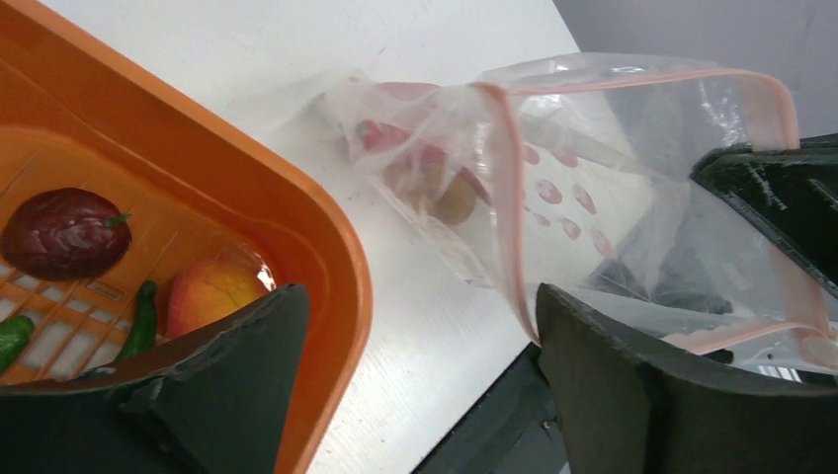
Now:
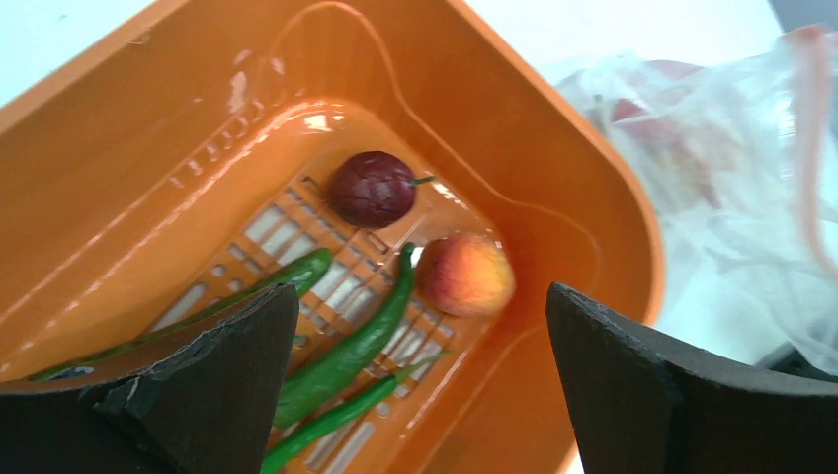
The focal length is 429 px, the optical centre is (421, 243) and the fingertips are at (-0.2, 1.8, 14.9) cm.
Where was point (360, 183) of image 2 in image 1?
[30, 236]
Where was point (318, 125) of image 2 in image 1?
out of view
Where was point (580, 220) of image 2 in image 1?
[305, 237]
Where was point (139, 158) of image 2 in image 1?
out of view
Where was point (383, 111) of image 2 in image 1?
[81, 137]
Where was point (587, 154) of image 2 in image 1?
[286, 186]
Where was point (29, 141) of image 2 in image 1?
out of view
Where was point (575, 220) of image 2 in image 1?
[302, 237]
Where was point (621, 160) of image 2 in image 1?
[320, 191]
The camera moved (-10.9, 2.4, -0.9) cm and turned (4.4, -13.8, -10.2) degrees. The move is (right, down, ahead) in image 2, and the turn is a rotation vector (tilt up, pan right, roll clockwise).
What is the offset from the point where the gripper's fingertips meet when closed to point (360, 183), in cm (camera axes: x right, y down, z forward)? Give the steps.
Same point in image 1: (30, 236)
Lens distortion: small
Corrected for the turn = (30, 236) rotated by (-4.4, 13.8, 10.2) degrees = (191, 218)
Parallax in x = 191 - 360 = -169 px
Pixels from centre = 191 - 421 = -230 px
Depth = (focal length * move right - pixels from centre * move ahead) / parallax = (429 * (-10.9) - (-230) * (-0.9)) / (-169) = (-4676.1 - 207) / (-169) = -4883.1 / (-169) = 28.9 cm
Right of the camera = (x - centre x) * depth / focal length = (360 - 421) * 28.9 / 429 = -4.1 cm
Down from the camera = (y - centre y) * depth / focal length = (183 - 243) * 28.9 / 429 = -4.0 cm
From the fingertips = (right, down, depth) - fingertips = (-4.1, -4.0, 28.9) - (-0.2, 1.8, 14.9) = (-3.9, -5.8, 14.0) cm
If I closed now, would that point be between the fingertips? no
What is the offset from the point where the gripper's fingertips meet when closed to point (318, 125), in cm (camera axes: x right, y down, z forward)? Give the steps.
Same point in image 1: out of view, so can't triangulate
Depth by eye ≈ 34.0 cm
Right of the camera = (x - centre x) * depth / focal length = (318 - 421) * 34.0 / 429 = -8.2 cm
Down from the camera = (y - centre y) * depth / focal length = (125 - 243) * 34.0 / 429 = -9.4 cm
From the fingertips = (right, down, depth) - fingertips = (-8.2, -9.4, 34.0) - (-0.2, 1.8, 14.9) = (-8.0, -11.2, 19.1) cm
If I closed now, would that point be between the fingertips? no
